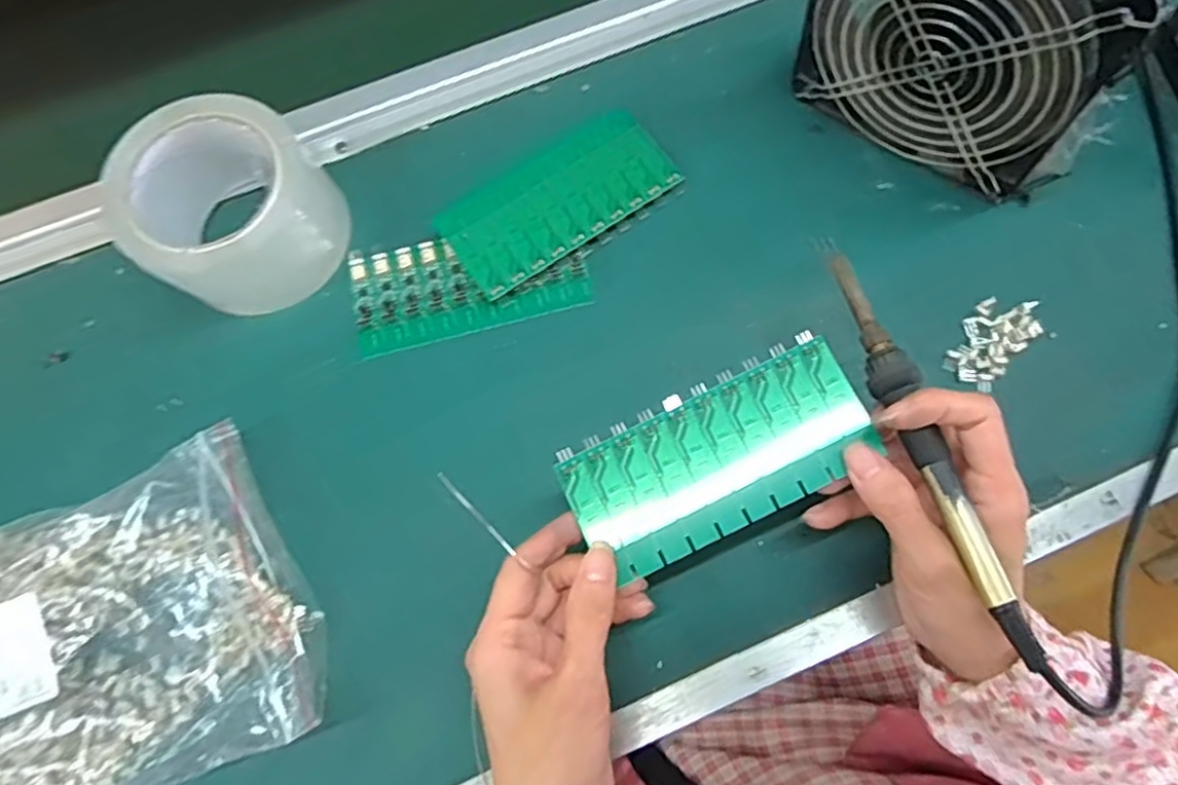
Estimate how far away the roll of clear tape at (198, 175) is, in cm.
38.8
